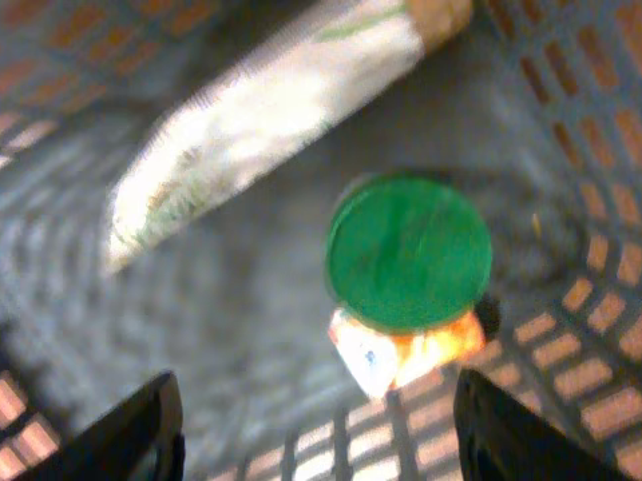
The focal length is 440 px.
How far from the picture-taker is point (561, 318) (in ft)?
0.734

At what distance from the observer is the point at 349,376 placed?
10.72 inches

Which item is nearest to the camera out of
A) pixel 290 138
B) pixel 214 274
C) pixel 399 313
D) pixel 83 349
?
pixel 399 313

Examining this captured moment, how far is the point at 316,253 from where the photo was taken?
0.258 metres

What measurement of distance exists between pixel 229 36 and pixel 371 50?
0.256 feet

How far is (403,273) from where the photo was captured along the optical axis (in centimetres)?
17.1

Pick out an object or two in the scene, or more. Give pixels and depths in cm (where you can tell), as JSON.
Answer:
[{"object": "green round lid", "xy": [408, 251], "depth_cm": 16.9}, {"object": "white bag", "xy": [266, 114], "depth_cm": 20.7}, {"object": "basket", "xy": [641, 159]}]

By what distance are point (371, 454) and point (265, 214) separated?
0.467ft

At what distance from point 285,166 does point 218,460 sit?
202 mm

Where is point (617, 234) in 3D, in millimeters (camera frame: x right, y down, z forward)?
(142, -3, 206)

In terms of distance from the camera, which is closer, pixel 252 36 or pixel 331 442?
pixel 252 36

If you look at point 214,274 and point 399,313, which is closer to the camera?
point 399,313

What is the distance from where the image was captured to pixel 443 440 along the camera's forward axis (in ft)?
0.666

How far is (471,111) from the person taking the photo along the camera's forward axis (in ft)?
0.764

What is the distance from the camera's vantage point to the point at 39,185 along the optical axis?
0.260 m

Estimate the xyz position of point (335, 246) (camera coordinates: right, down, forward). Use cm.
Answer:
(0.6, 0.2, 17.3)

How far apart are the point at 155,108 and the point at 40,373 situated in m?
0.195

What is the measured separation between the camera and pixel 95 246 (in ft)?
0.882
